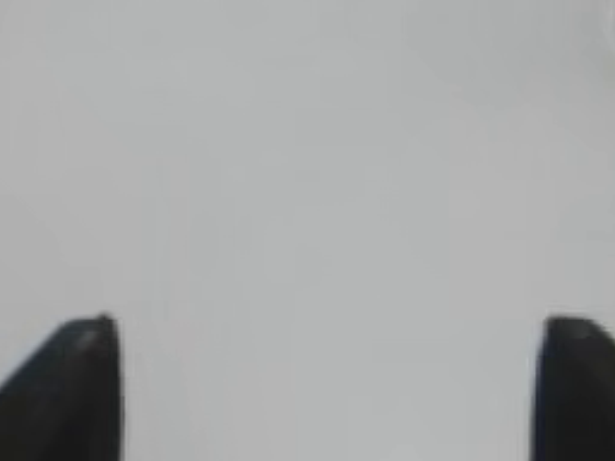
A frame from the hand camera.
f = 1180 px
How much distance separates the camera from the surface at column 18, row 200 in inches?
about 18.1 inches

Could you estimate how far the surface at column 152, row 169 is from the camera in inches?
about 18.2 inches

From the camera's point of view, is the surface at column 42, row 435 more than 7 inches away? (Y/N)
N

